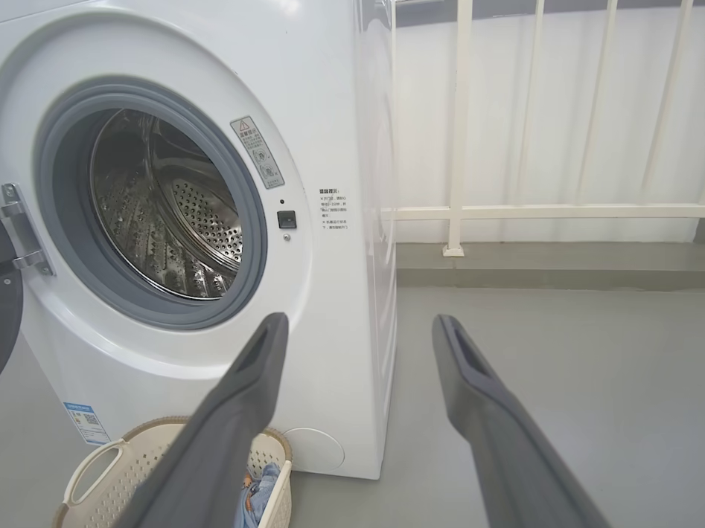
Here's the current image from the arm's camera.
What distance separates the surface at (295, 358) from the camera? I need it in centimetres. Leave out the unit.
48.6
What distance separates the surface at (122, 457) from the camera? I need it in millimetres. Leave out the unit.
531
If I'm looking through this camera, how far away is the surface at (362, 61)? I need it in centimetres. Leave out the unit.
35.0
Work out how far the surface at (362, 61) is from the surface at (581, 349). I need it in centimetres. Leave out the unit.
83.5
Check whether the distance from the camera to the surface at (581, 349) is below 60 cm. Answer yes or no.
no
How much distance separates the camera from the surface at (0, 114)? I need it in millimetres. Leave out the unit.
431
